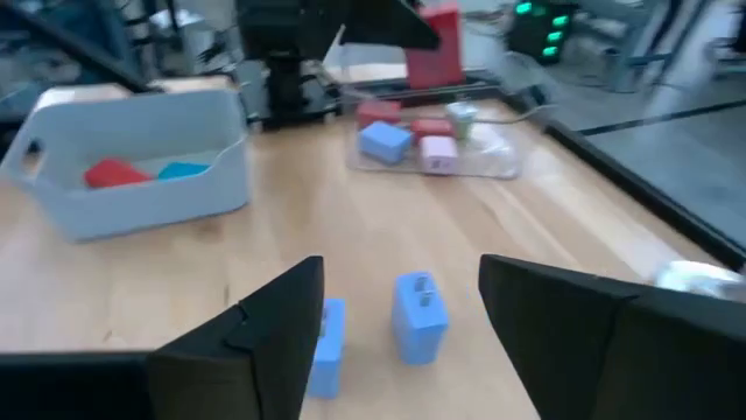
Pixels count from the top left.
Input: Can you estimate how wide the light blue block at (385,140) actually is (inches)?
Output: 2.5 inches
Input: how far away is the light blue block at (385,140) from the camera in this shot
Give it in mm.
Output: 476 millimetres
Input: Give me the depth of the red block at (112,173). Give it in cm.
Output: 39.0 centimetres
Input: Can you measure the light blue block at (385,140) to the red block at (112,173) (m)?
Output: 0.303 metres
